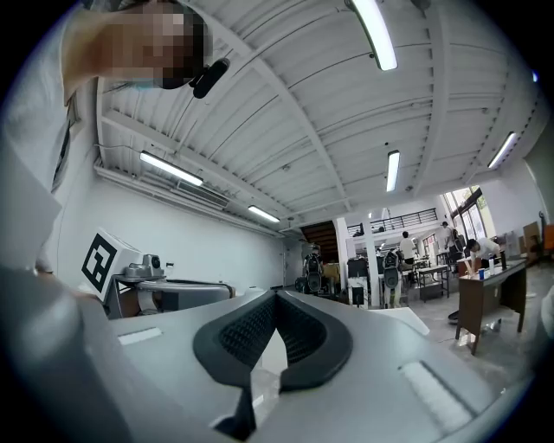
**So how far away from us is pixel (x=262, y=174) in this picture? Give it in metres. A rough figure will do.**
about 2.47 m

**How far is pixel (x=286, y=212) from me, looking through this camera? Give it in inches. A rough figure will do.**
about 150 in

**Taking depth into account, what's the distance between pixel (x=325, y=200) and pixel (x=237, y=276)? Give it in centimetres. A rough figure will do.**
about 342 cm

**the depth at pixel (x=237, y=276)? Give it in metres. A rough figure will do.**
about 3.77 m

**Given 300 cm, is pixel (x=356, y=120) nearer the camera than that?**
yes

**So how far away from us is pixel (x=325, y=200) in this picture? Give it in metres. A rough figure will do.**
about 3.41 m

